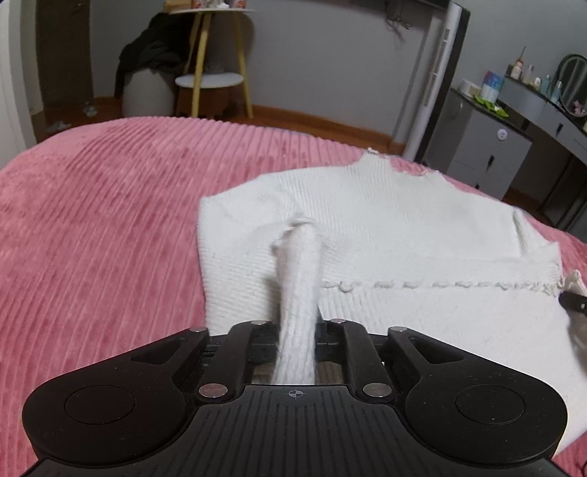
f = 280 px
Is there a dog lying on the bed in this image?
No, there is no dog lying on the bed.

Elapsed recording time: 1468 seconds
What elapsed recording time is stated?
1468 seconds

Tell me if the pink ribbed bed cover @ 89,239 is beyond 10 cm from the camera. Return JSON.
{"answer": true}

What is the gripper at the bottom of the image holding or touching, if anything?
White fabric of a garment

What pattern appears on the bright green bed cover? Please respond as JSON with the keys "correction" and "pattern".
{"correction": "The bed cover is pink or red, not bright green.", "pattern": "thin ribbed lines"}

